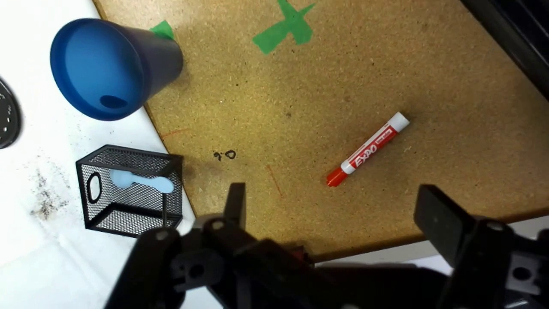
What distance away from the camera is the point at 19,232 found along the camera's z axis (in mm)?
512

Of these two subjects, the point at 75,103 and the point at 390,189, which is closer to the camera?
the point at 75,103

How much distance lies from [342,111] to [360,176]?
0.294 ft

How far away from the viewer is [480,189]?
1.278 ft

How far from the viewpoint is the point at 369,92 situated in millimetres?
363

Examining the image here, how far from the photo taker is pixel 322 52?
354 millimetres

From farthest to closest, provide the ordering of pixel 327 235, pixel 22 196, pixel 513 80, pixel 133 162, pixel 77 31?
pixel 22 196
pixel 327 235
pixel 133 162
pixel 513 80
pixel 77 31

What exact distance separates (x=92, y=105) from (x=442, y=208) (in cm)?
30.0

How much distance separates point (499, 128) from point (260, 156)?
282 millimetres

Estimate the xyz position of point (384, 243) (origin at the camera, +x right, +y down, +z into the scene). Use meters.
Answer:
(0.153, 0.121, 0.435)

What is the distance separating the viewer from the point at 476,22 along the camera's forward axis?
1.065 ft

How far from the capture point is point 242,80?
0.377 metres

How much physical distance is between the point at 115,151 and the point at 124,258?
0.632 ft

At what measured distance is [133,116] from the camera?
0.408m

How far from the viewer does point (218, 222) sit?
114 millimetres

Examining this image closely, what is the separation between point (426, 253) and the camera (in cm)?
41.0

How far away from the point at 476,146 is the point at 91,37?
42.0 cm

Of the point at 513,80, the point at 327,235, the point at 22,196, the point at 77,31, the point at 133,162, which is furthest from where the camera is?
the point at 22,196

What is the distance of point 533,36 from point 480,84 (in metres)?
0.061

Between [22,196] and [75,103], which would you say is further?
[22,196]

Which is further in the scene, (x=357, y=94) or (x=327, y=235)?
(x=327, y=235)

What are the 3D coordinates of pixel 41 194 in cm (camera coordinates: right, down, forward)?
(-35.2, 5.9, 47.7)

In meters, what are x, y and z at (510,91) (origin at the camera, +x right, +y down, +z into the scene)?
(0.259, -0.070, 0.345)
